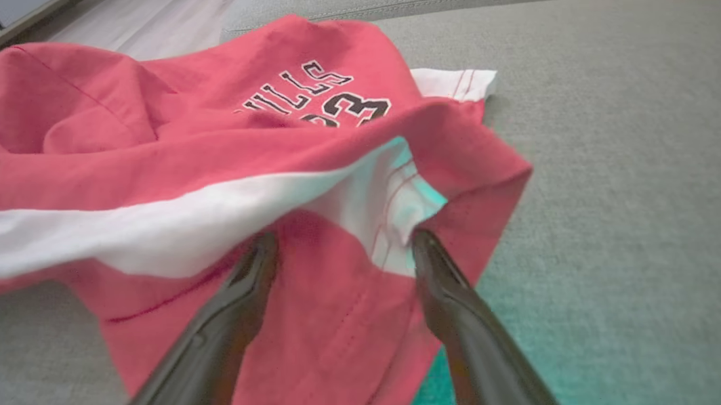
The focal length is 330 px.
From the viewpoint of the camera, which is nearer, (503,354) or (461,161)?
(503,354)

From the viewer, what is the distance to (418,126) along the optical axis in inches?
3.68

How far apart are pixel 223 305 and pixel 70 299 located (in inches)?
4.14

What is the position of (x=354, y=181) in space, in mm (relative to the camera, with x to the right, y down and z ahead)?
(-2, -6, 98)

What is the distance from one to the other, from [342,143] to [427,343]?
61mm

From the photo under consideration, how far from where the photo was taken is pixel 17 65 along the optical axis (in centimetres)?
15.3

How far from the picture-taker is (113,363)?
0.362 feet

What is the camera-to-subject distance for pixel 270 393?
88 millimetres

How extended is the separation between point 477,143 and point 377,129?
27 mm

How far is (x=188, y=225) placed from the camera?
9.1 cm

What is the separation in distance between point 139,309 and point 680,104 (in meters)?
0.249

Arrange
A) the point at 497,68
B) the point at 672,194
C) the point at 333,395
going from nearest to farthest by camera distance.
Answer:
the point at 333,395
the point at 672,194
the point at 497,68

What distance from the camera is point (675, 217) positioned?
12.4cm

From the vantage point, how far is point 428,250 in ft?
0.315

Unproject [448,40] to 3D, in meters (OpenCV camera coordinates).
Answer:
(0.061, -0.112, 0.237)

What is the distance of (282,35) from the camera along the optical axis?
160 mm

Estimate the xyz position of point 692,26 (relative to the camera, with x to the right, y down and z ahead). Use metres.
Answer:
(0.215, -0.115, 0.220)

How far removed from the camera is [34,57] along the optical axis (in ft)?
0.519

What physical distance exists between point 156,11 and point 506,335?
2.367 m

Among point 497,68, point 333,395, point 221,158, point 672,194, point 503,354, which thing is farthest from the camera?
point 497,68

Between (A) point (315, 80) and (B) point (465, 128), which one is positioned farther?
(A) point (315, 80)

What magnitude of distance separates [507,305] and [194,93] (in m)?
0.176
